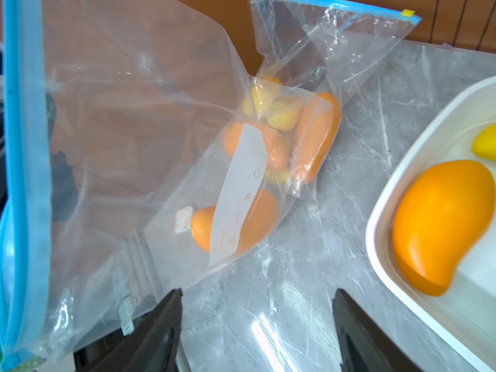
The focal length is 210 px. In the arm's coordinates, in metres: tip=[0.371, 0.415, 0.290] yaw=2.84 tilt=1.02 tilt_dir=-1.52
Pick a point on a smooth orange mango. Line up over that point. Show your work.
Smooth orange mango: pixel (445, 212)
Spot straight below the gripper: (348, 296)
Offset right in the image ≈ 0.126 m
Offset up in the image ≈ 0.082 m
Image right, in the arm's axes = (cos(yaw), sin(yaw)) = (cos(2.84), sin(2.84)) = (-0.955, 0.297)
Image up, in the arm's axes = (-sin(yaw), cos(yaw)) = (-0.297, -0.955)
Move = offset right * image right + offset up * image up = 0.126 * (-0.955, 0.297) + 0.082 * (-0.297, -0.955) = (-0.145, -0.041) m
Target = tip + move = (0.371, 0.415) + (-0.145, -0.041) = (0.226, 0.374) m
Length of the move = sqrt((-0.145)^2 + (-0.041)^2) = 0.151 m
Lined up to begin with (within 0.02 m)? 0.151 >= 0.02, so no
